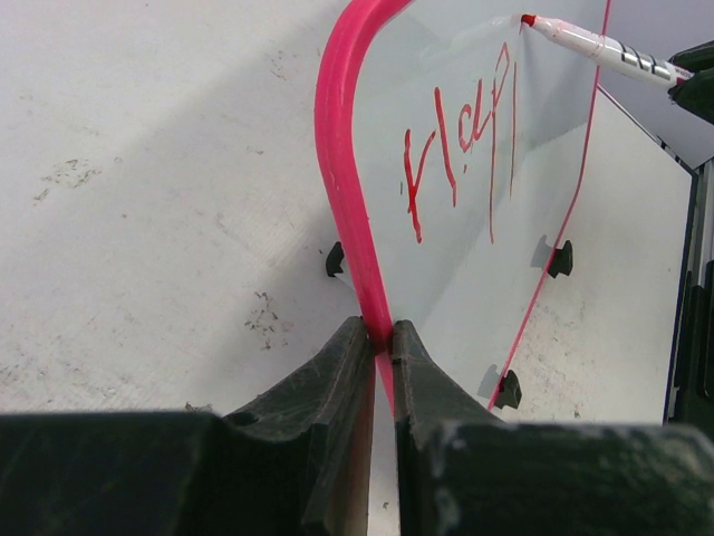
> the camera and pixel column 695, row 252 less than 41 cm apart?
No.
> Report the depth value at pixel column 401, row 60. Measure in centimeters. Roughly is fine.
11
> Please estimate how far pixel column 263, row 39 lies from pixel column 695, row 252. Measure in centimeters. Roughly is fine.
53
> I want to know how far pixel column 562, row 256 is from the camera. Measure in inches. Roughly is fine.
17
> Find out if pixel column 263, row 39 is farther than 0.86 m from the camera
No.
